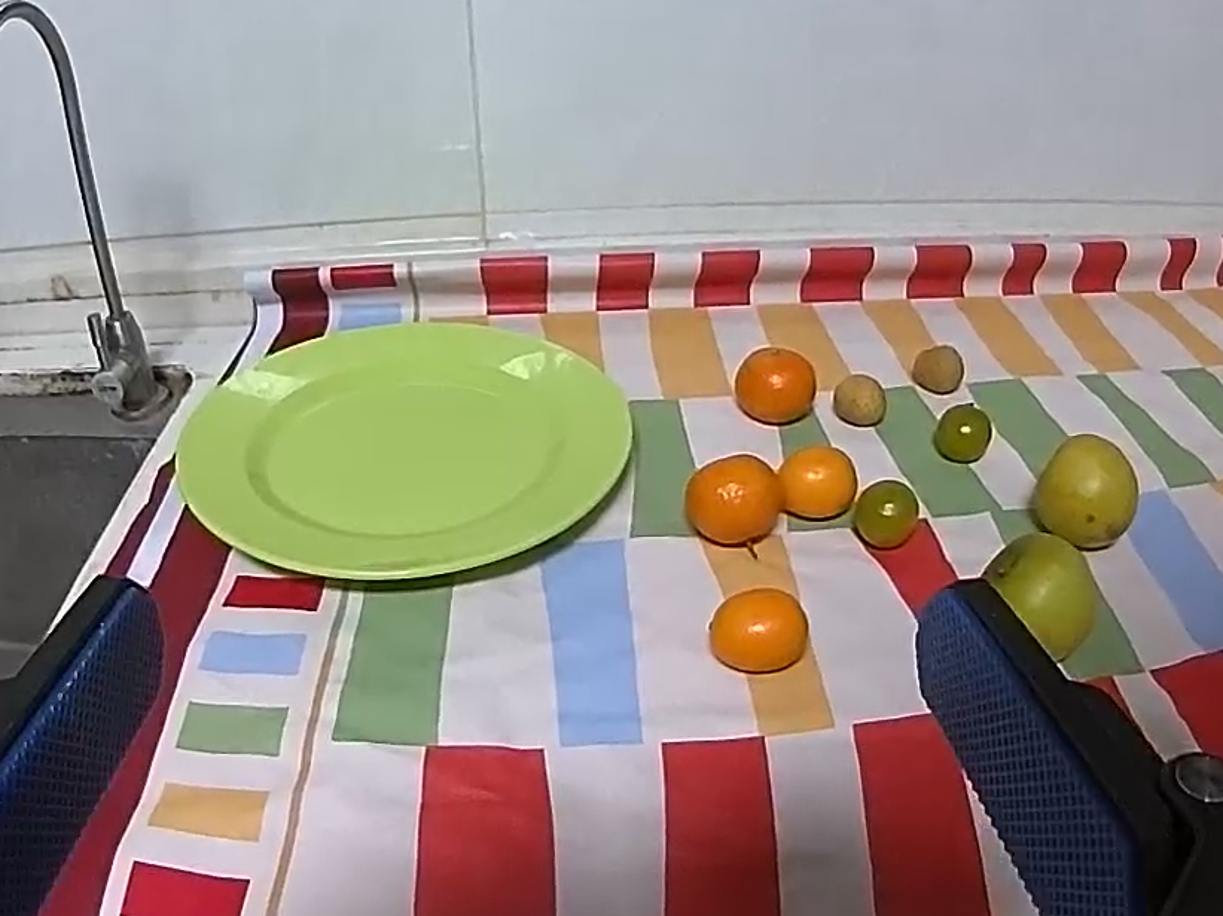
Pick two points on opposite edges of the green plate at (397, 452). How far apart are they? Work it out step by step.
Physical size ≈ 21.6 cm
Edges: (179, 452), (630, 452)
Apparent size = 630 - 179 = 451 px
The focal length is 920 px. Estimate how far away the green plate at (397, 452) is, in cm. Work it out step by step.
Depth = focal length · physical size / apparent size = 920 · 21.6 / 451 = 44.1 cm
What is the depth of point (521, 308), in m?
0.58
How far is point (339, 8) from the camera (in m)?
0.52
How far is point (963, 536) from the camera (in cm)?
36.8
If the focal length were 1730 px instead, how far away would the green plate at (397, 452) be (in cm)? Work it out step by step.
Depth = focal length · physical size / apparent size = 1730 · 21.6 / 451 = 82.9 cm
